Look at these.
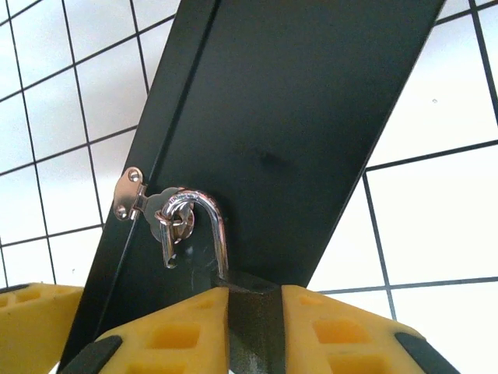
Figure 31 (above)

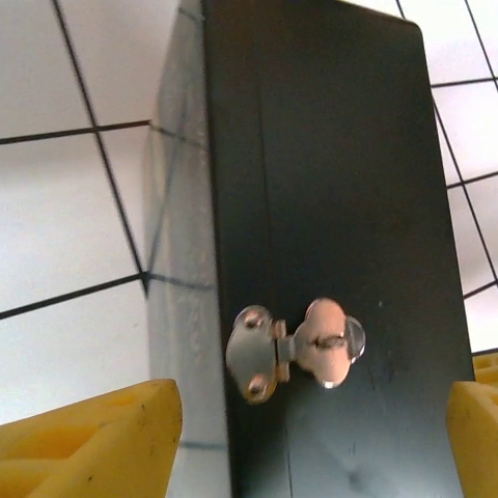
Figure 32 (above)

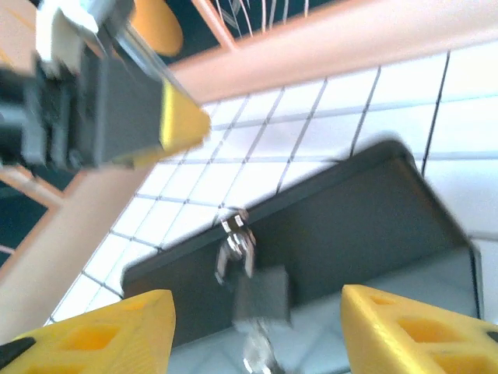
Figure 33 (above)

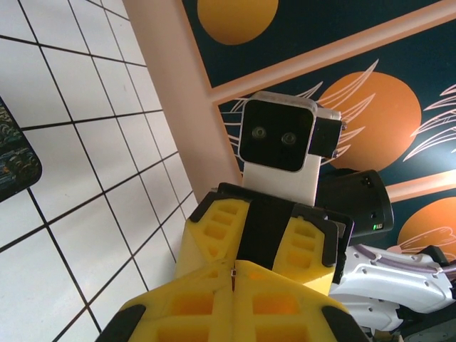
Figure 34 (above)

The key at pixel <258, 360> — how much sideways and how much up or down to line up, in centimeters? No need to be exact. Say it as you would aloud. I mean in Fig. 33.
Right zero centimetres, then down eight centimetres.
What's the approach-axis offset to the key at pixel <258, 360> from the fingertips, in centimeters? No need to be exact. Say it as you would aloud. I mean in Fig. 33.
Four centimetres.
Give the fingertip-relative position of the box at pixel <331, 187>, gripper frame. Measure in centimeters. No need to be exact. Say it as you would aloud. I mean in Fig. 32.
Right one centimetre, then up three centimetres, then forward five centimetres.
